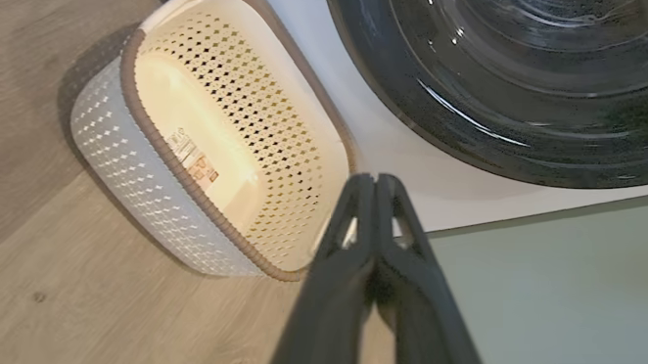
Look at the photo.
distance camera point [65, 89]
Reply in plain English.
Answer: Depth: 497 mm.
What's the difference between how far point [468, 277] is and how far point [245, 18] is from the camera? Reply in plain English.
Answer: The gap is 186 mm.
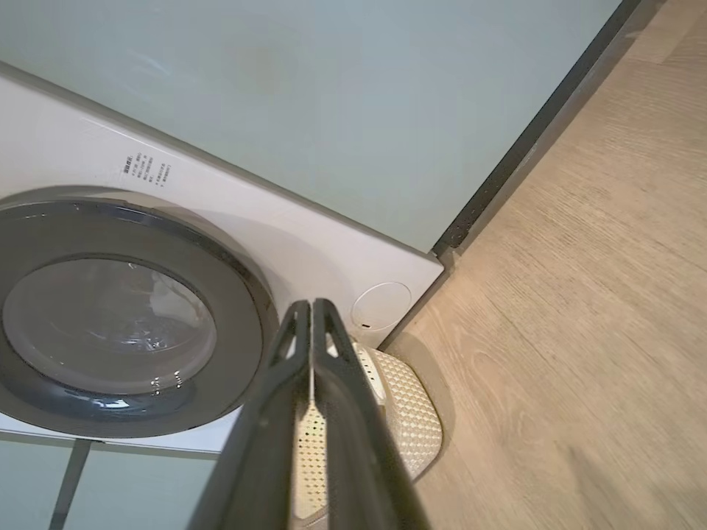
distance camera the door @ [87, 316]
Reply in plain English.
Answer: Depth: 474 mm.
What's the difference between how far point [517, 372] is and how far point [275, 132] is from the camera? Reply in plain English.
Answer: The gap is 99 mm.
